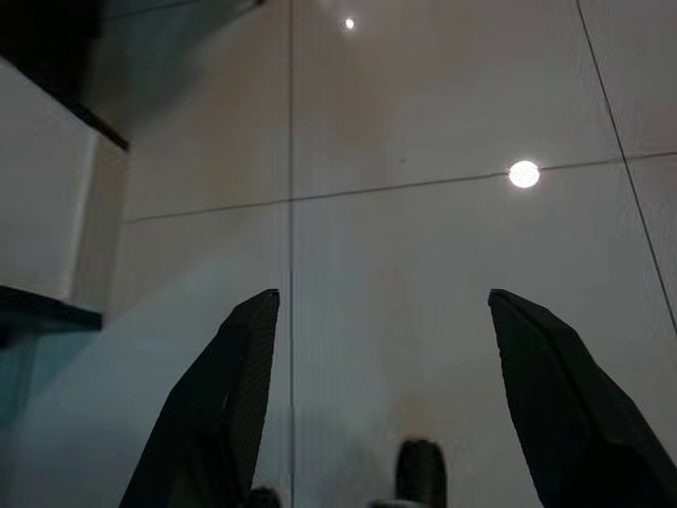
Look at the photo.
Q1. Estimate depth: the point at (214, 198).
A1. Close to 0.883 metres.

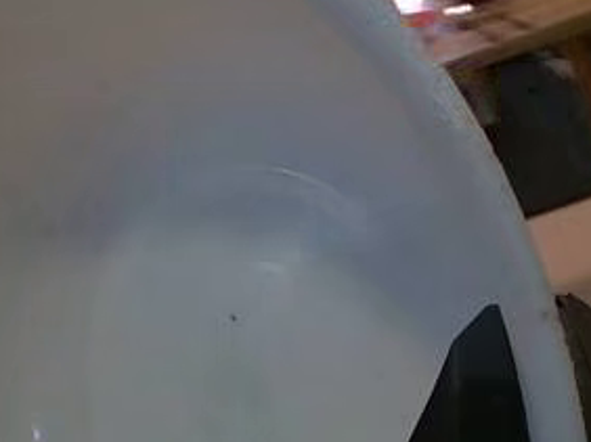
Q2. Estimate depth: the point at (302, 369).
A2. Close to 0.130 metres.

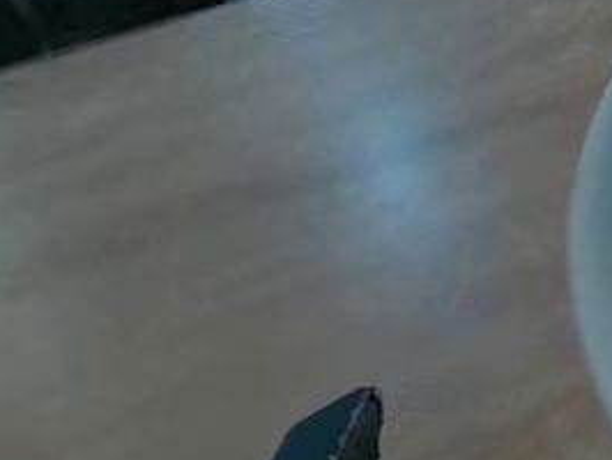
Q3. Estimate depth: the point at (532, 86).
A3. Close to 0.417 metres.

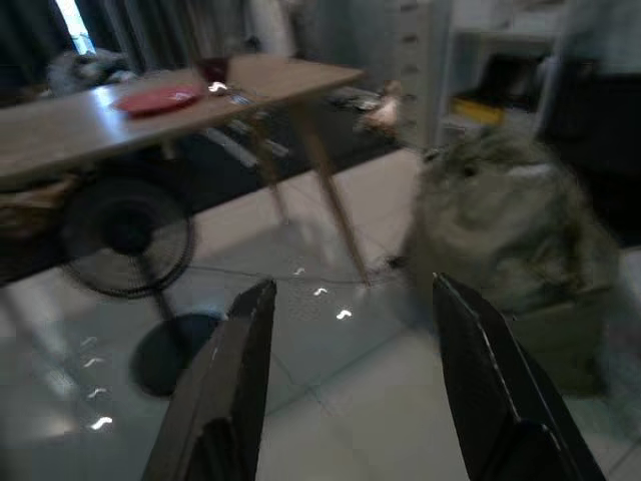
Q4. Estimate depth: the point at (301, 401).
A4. Close to 1.021 metres.

